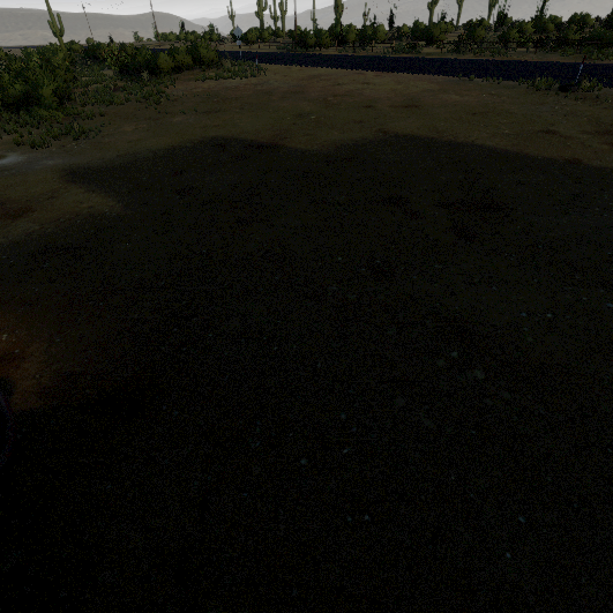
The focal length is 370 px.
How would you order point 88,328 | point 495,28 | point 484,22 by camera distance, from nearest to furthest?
point 88,328 < point 495,28 < point 484,22

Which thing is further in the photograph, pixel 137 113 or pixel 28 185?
pixel 137 113

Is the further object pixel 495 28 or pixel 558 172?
pixel 495 28

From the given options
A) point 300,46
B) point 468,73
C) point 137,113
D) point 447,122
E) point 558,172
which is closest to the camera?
point 558,172

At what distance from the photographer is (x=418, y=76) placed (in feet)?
68.9

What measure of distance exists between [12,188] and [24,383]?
27.2 feet

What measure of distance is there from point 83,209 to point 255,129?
763 cm

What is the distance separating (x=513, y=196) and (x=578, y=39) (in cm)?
2664

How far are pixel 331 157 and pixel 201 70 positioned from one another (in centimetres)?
2391

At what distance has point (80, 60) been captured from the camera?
4681 centimetres

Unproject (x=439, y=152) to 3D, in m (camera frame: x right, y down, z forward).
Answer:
(3.62, -4.18, 10.27)

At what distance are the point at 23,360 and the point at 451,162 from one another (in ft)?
32.2

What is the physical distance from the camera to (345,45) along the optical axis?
3972 cm

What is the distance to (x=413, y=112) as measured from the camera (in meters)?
14.5

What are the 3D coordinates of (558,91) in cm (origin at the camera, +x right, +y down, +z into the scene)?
(1045, -890, 1577)

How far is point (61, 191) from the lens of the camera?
30.3 ft

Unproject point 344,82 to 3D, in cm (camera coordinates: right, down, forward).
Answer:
(213, -1253, 2113)

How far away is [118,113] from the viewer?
18230 millimetres

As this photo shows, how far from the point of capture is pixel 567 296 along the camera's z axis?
4918mm

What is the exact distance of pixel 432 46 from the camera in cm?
3844

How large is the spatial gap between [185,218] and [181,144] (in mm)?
6392

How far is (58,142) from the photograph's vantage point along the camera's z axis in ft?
45.8

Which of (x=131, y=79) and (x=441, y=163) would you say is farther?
(x=131, y=79)
